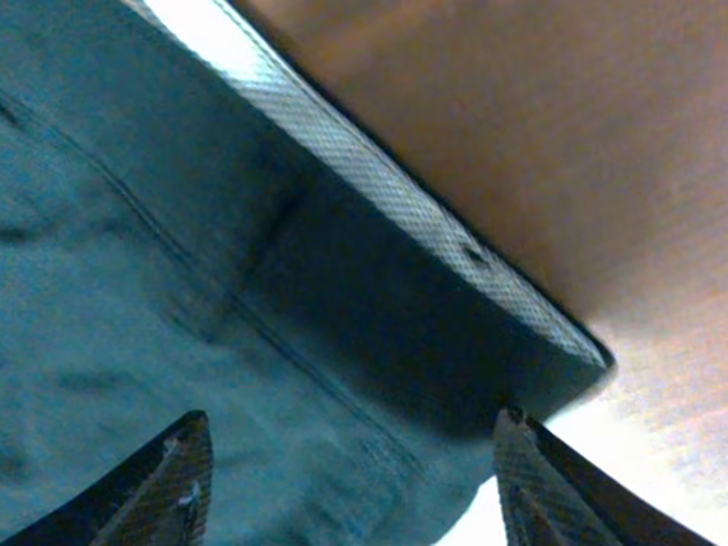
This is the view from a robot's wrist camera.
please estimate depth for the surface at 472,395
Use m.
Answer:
Approximately 0.130 meters.
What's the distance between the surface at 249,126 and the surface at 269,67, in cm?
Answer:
Around 1.5 centimeters.
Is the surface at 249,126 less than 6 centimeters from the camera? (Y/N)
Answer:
N
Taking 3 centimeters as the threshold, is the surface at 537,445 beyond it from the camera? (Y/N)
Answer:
Y
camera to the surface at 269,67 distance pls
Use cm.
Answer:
Its depth is about 12.1 centimeters.
